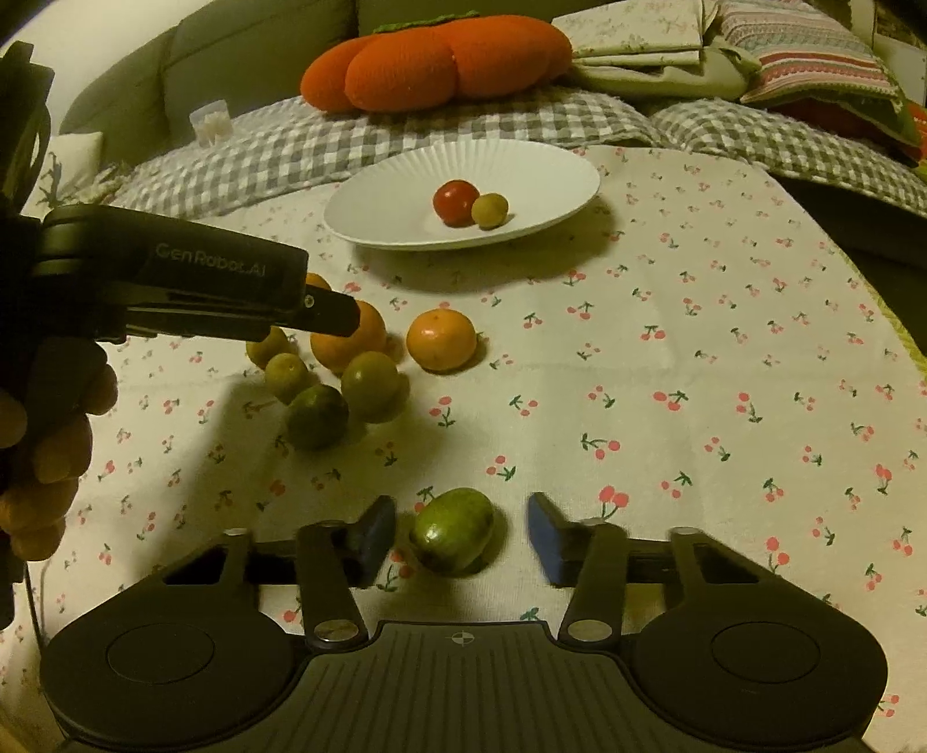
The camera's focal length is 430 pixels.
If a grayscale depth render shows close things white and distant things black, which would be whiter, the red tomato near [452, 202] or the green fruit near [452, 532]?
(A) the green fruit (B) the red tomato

(A)

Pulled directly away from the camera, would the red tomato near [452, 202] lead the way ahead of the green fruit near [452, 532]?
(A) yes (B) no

(A)

